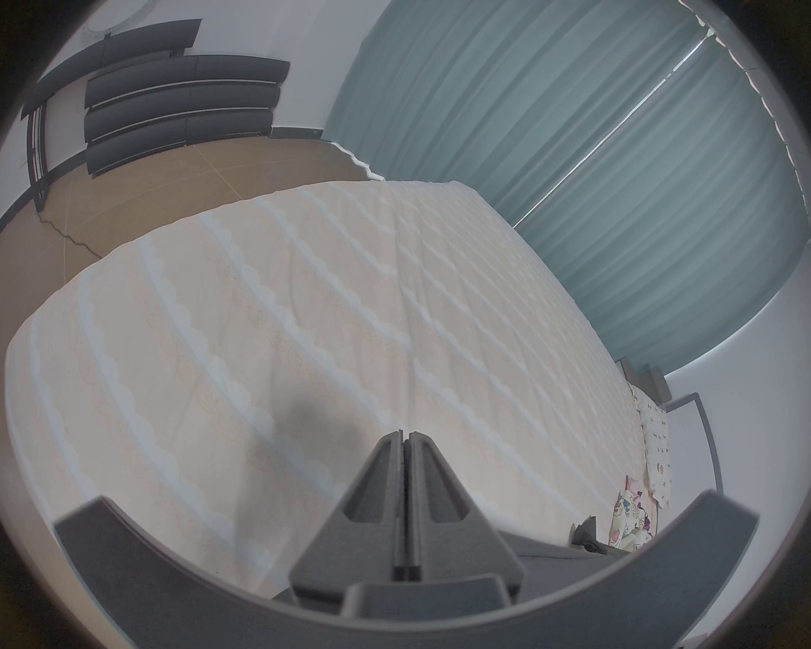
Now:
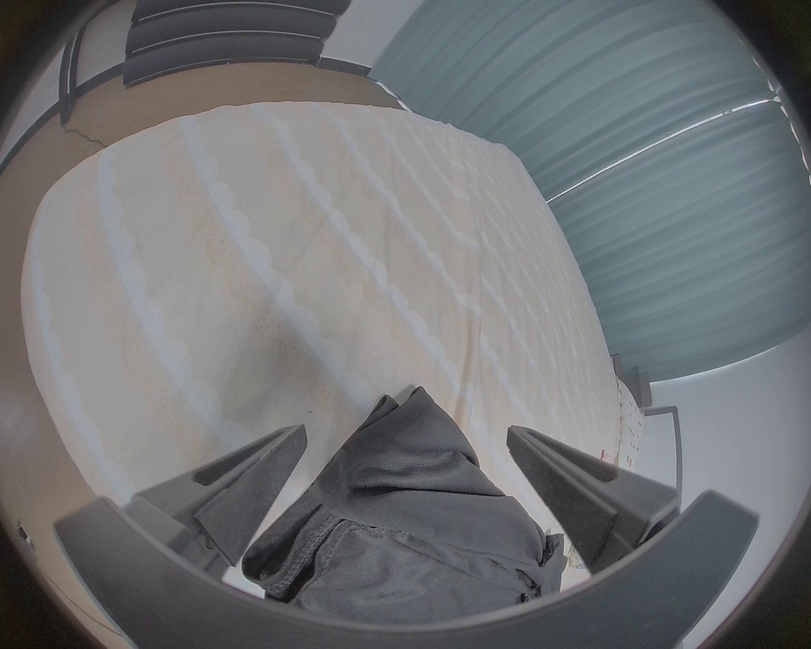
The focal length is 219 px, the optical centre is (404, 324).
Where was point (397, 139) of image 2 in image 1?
[302, 227]
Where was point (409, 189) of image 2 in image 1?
[311, 292]
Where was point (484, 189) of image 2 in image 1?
[425, 246]
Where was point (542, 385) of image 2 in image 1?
[524, 467]
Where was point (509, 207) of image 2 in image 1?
[462, 256]
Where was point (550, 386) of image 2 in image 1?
[537, 461]
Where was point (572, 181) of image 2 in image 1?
[535, 198]
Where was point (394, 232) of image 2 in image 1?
[285, 363]
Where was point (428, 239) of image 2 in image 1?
[335, 353]
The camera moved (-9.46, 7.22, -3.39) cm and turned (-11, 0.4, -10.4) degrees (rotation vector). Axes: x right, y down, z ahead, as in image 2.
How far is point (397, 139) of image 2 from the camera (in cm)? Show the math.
Same point in image 1: (302, 227)
Lens distortion: too large to triangulate
Depth by eye ≈ 25.7 cm
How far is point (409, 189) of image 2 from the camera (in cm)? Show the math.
Same point in image 1: (311, 292)
Lens distortion: too large to triangulate
Depth by eye ≈ 24.3 cm
